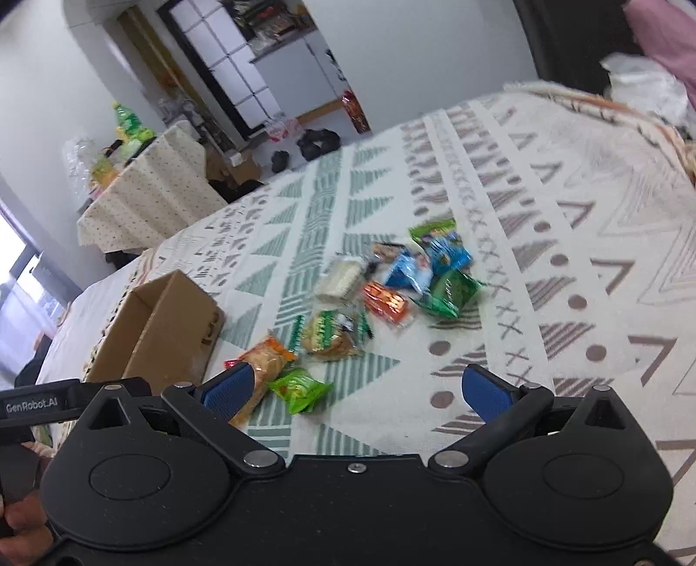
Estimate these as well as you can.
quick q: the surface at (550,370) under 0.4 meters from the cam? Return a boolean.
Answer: true
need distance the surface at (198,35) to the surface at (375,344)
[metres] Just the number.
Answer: 3.557
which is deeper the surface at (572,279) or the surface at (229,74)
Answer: surface at (229,74)
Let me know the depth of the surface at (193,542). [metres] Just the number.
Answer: 0.033
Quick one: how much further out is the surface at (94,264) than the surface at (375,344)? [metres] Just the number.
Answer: 1.147
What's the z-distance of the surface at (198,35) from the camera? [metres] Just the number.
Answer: 2.201
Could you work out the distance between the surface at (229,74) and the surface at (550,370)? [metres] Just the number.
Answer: 3.545
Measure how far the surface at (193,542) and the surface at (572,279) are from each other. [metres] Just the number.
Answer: 0.287
